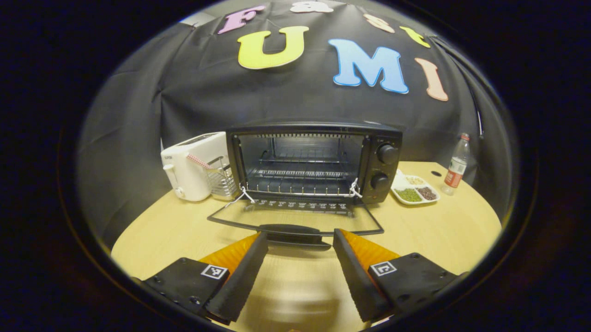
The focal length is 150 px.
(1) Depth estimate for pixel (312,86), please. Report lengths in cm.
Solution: 49.1
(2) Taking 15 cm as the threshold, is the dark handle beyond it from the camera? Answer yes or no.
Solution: yes
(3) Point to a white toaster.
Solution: (191,166)
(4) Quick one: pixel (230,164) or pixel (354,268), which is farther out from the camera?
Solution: pixel (230,164)
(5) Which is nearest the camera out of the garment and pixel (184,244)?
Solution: not in frame
